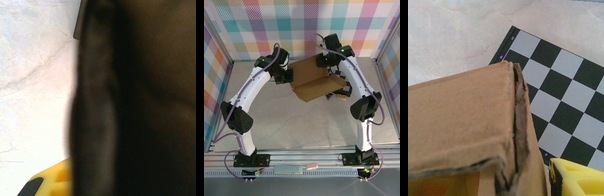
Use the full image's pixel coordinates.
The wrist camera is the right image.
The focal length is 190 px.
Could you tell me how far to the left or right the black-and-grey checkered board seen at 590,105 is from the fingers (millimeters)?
Should be 121 millimeters right.
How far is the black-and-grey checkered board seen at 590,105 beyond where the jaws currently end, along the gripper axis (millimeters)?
190 millimeters ahead.
